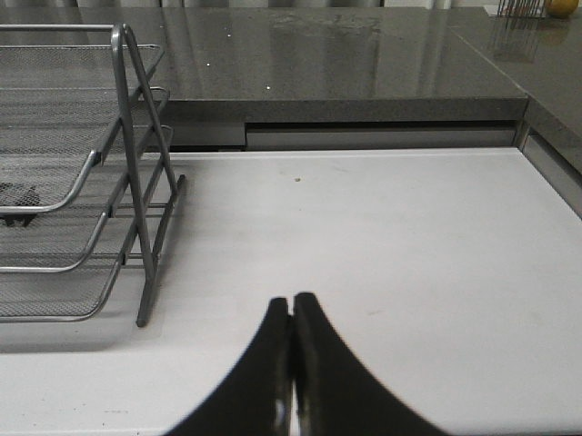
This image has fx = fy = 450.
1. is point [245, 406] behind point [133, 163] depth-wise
Nope
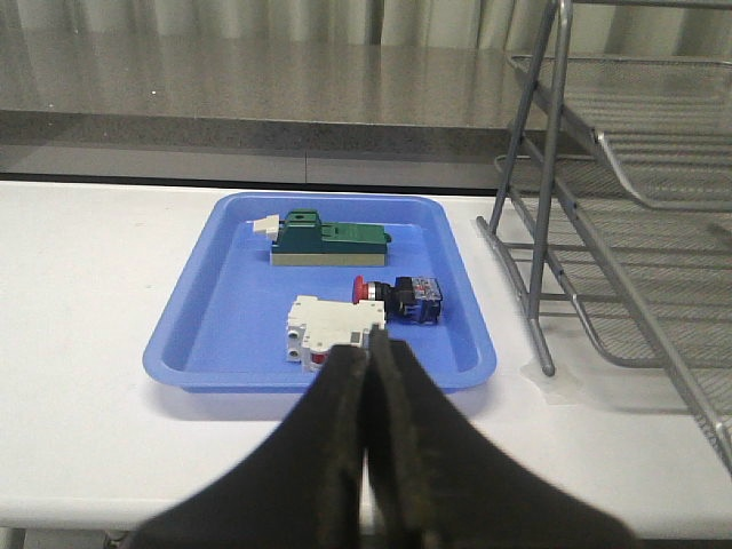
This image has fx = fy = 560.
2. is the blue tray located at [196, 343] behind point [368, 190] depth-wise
Nope
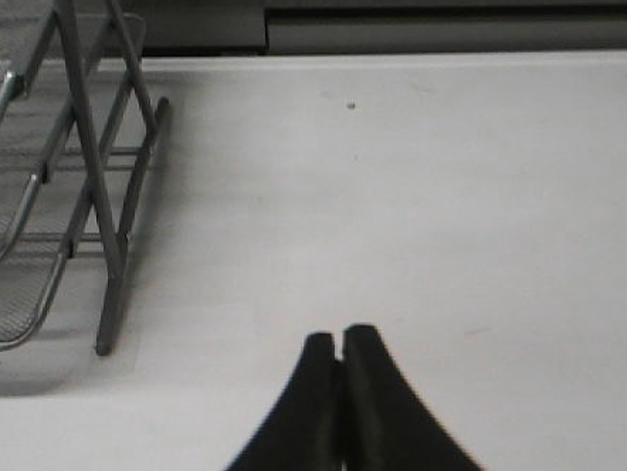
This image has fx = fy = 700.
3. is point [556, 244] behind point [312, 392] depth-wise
Yep
